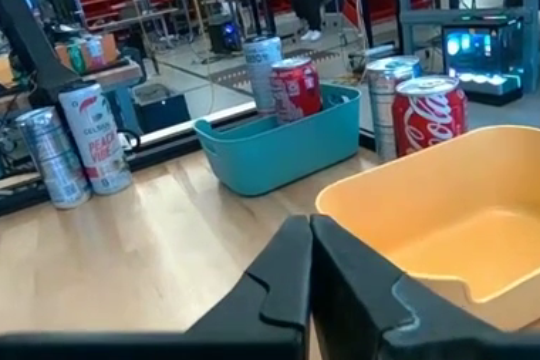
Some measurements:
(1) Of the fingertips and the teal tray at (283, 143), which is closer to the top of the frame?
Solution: The teal tray at (283, 143)
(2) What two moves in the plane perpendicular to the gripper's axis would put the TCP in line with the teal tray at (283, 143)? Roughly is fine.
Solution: 0.01 metres right, then 0.11 metres down
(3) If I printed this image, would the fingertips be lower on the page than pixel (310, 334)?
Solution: No
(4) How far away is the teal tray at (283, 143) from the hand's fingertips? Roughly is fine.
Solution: About 0.41 metres
